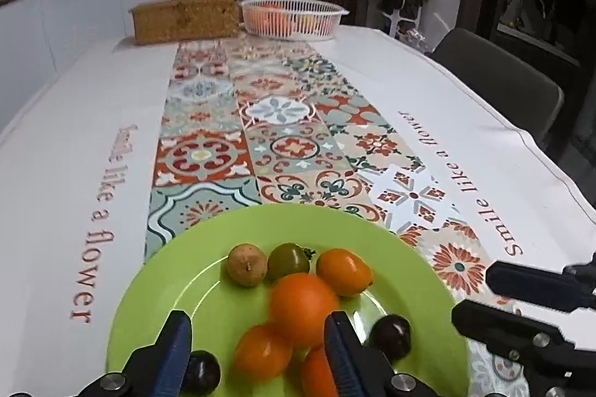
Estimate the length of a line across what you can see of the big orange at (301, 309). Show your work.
Real span ≈ 3.5 cm
Edges: (280, 331), (327, 284)
Span in pixels = √((327 - 280)² + (331 - 284)²) = 66 px
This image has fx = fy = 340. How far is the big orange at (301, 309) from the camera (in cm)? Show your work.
Depth = focal length × real span / span in pixels = 340 × 3.5 / 66 = 18.0 cm
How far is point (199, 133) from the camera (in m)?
0.37
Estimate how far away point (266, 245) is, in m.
0.24
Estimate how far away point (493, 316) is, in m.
0.11
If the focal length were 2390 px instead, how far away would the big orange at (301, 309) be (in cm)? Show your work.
Depth = focal length × real span / span in pixels = 2390 × 3.5 / 66 = 126.7 cm
